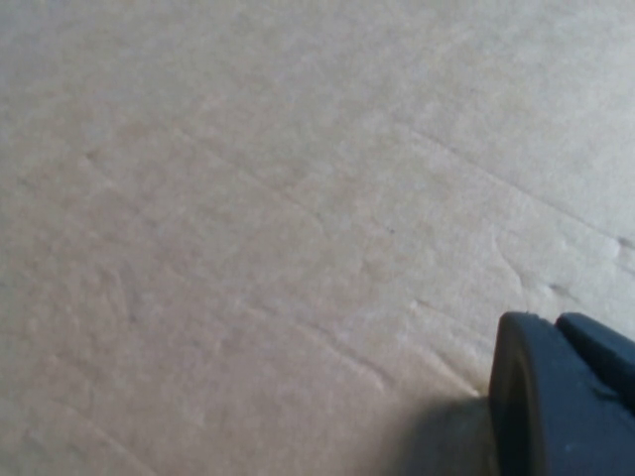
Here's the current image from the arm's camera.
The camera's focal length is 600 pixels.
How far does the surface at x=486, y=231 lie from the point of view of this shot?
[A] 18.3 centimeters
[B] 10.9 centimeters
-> A
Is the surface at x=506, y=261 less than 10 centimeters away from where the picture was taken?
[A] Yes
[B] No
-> B
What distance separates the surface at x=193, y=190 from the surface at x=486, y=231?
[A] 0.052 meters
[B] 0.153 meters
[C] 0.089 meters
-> C
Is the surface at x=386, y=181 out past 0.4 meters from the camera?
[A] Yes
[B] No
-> B
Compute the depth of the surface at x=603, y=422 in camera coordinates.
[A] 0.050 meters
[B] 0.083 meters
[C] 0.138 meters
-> B
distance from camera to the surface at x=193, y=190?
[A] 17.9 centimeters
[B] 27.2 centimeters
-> A
